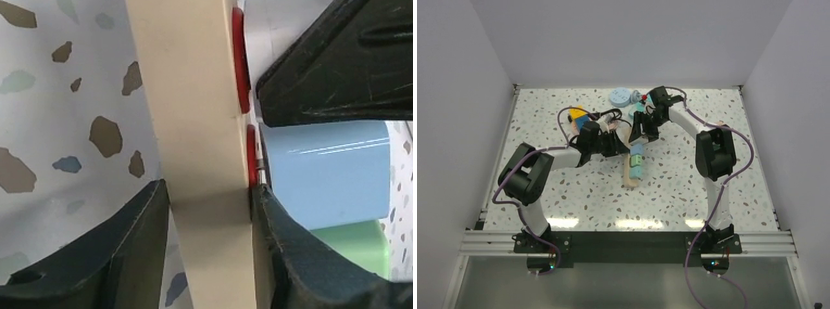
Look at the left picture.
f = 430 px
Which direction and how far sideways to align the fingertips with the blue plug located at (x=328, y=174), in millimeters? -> Something like 41 mm right.
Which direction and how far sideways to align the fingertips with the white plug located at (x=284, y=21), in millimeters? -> Something like 24 mm right.
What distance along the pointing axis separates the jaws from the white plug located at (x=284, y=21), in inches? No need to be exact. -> Roughly 1 in.
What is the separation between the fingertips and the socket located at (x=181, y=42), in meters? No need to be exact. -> Estimated at 0.06 m.
